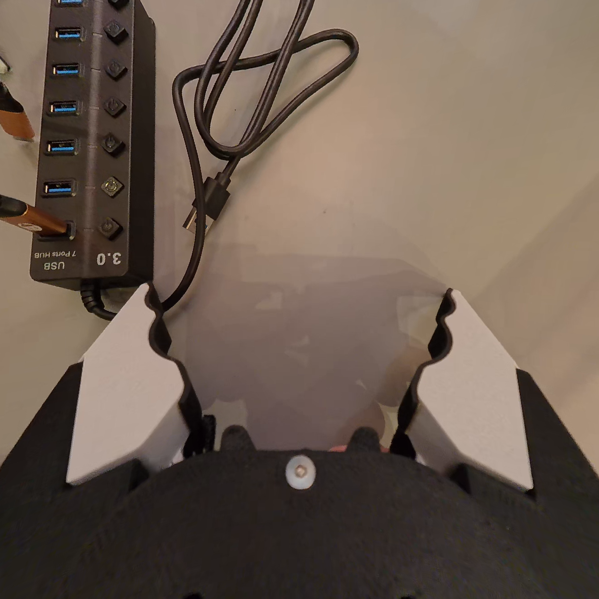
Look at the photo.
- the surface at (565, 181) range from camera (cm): 15.0
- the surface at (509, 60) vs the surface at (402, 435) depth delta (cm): 3.2
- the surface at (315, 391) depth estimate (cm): 13.3
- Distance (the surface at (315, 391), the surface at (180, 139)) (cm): 16.8
